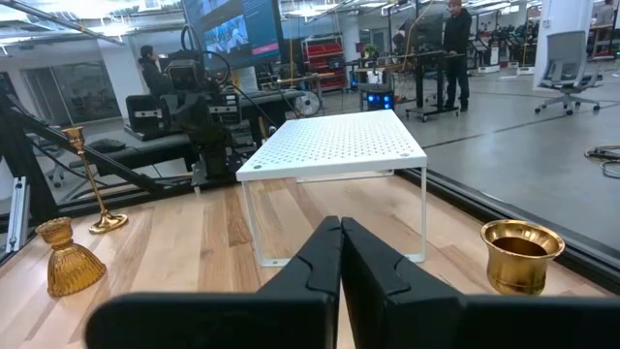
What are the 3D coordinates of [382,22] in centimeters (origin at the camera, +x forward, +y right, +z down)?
(477.6, 110.4, -234.8)

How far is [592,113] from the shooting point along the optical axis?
158.07 inches

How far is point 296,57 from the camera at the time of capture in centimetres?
471.7

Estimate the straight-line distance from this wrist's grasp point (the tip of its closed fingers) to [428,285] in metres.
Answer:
0.05

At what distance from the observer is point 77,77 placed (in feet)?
12.95

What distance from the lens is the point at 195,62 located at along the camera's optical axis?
53.6 centimetres

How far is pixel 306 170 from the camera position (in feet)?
1.19

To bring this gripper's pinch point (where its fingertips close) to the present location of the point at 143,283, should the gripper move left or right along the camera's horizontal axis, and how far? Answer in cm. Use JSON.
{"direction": "left", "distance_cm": 23.4}

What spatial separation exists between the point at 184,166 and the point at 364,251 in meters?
1.06

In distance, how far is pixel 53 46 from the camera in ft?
12.42

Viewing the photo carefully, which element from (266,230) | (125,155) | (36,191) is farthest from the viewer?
(125,155)

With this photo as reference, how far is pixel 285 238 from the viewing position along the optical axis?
48.2cm

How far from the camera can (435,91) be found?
17.287ft

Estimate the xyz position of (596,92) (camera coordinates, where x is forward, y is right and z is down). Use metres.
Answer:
(4.526, 4.166, -1.218)

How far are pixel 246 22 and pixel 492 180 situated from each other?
2416mm

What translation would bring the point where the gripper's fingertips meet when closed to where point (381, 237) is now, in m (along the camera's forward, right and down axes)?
(0.345, 0.093, 0.070)

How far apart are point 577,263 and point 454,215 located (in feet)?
0.54

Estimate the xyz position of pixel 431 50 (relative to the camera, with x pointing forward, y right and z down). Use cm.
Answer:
(464.9, 181.2, -186.8)

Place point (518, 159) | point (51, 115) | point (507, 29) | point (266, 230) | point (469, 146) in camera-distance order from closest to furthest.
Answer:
point (266, 230) < point (518, 159) < point (469, 146) < point (51, 115) < point (507, 29)

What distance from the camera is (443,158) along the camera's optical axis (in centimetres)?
324.9

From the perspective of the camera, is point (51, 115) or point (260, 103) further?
point (51, 115)

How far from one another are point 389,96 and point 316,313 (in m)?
5.38

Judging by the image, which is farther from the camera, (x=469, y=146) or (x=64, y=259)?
(x=469, y=146)

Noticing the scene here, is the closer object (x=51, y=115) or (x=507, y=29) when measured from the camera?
(x=51, y=115)

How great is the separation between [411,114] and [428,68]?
780mm

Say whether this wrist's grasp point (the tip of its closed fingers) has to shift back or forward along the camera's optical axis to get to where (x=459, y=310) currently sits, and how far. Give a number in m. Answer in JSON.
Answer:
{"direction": "back", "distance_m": 0.074}

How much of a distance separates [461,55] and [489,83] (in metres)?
1.52
